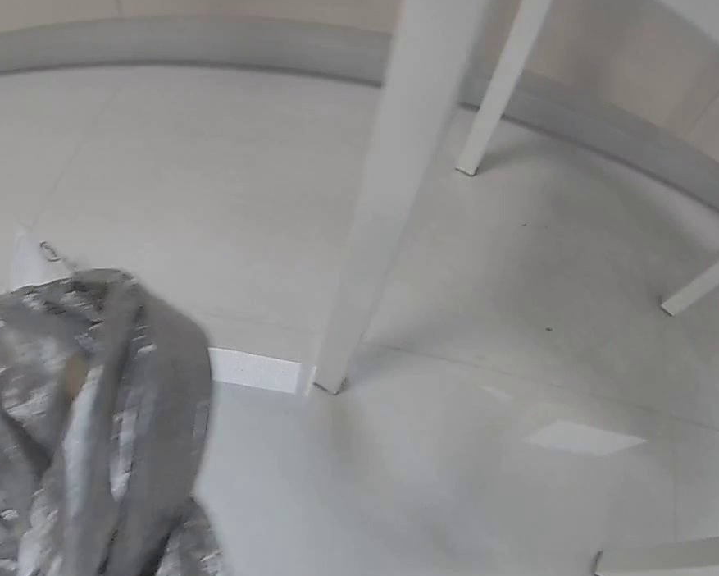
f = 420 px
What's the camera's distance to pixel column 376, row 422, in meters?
It's about 0.378 meters away.

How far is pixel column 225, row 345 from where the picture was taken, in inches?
Pixel column 225, row 345 sits about 15.3 inches away.

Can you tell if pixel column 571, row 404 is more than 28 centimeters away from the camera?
Yep.

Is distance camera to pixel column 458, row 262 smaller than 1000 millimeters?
Yep.

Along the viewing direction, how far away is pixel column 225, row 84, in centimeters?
The camera is 62.9 centimeters from pixel column 225, row 84.

